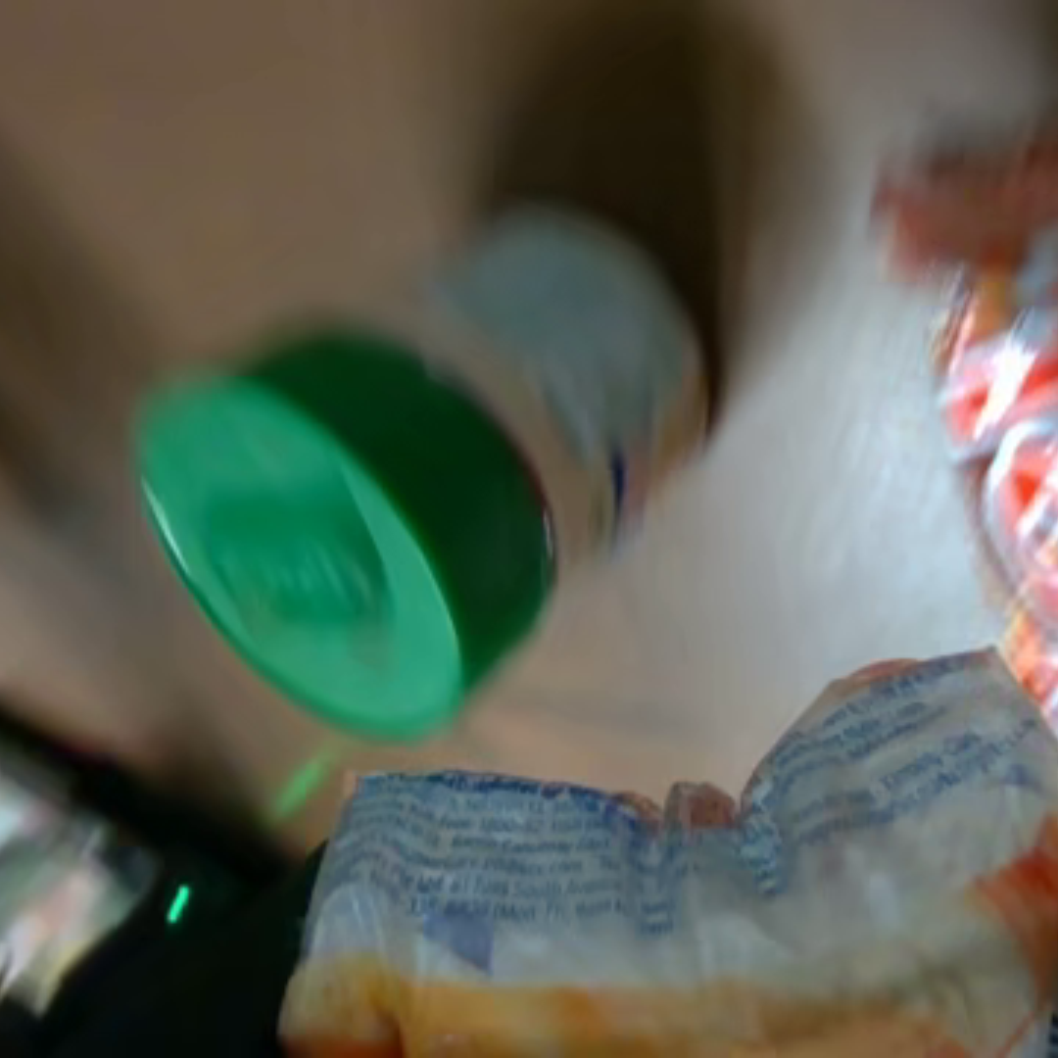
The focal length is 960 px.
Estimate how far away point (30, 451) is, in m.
0.35
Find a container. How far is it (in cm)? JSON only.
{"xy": [392, 474], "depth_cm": 12.8}
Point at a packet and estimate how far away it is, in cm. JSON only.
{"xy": [830, 915], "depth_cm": 6.9}
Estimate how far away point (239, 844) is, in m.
0.44
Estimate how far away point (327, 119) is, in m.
0.21
